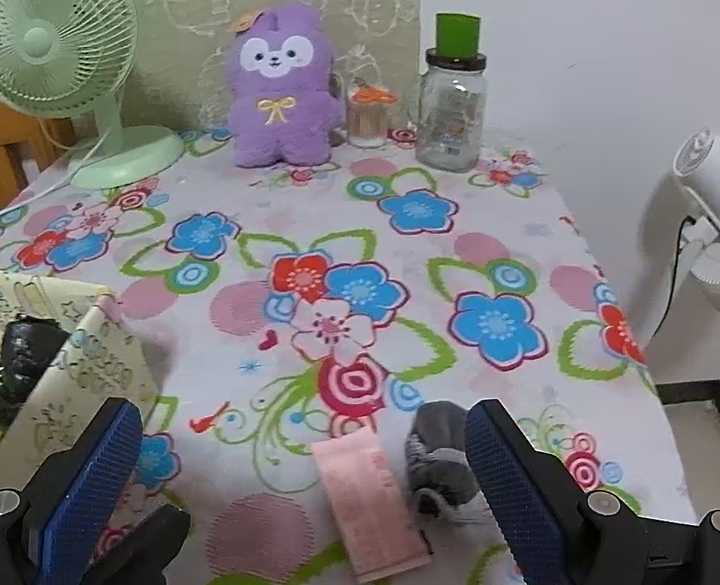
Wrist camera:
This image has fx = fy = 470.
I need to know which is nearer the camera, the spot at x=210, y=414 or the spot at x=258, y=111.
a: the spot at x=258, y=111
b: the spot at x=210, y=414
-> b
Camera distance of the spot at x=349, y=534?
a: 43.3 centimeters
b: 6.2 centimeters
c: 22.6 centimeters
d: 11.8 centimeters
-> c
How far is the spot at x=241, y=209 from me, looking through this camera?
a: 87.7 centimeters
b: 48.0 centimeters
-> b
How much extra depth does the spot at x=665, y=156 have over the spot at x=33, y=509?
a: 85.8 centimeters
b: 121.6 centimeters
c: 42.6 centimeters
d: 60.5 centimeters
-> d
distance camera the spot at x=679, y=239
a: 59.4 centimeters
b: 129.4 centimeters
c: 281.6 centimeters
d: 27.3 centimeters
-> a
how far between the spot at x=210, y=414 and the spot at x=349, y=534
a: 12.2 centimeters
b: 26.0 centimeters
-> a
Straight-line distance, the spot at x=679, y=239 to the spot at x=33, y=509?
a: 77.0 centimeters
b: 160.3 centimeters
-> a
